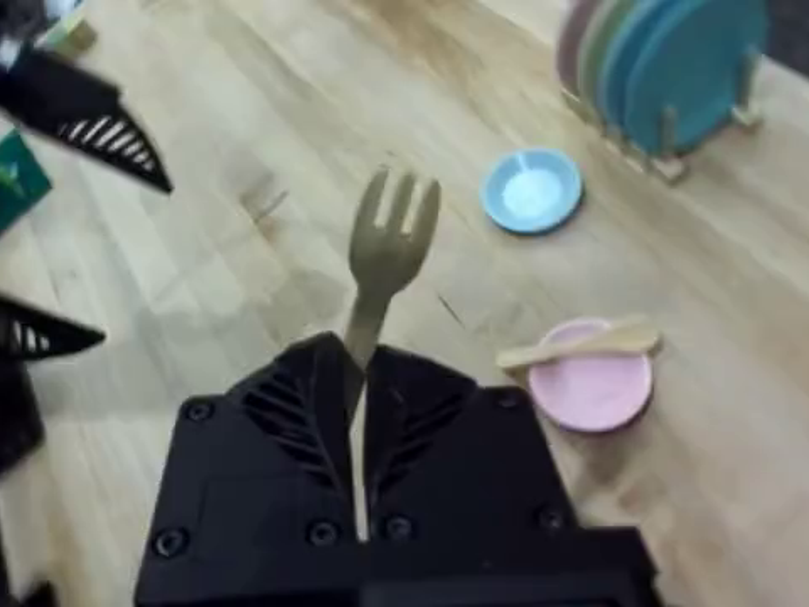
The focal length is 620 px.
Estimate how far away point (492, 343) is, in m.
0.472
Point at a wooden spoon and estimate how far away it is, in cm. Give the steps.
Location: (631, 338)
Endpoints: (500, 354), (660, 332)
Span in pixels = √((660 - 500)² + (354 - 332)²) = 162 px
Real span ≈ 10.6 cm
Depth = focal length × real span / span in pixels = 620 × 10.6 / 162 = 40.6 cm
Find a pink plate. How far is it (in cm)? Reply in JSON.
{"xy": [589, 388], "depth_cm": 42.6}
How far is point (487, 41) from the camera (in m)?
0.596
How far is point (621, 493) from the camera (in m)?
0.398
